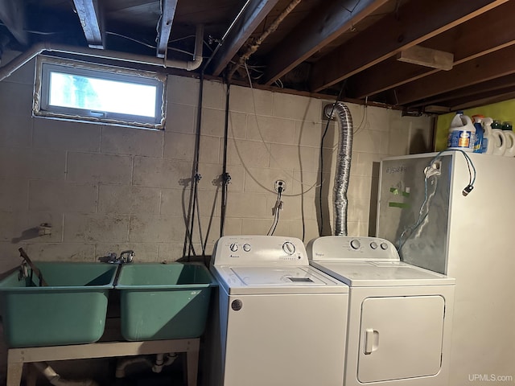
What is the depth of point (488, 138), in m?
2.109
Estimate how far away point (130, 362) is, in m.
2.021
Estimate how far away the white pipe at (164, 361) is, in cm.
197.7
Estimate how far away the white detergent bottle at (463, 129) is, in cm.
206.2
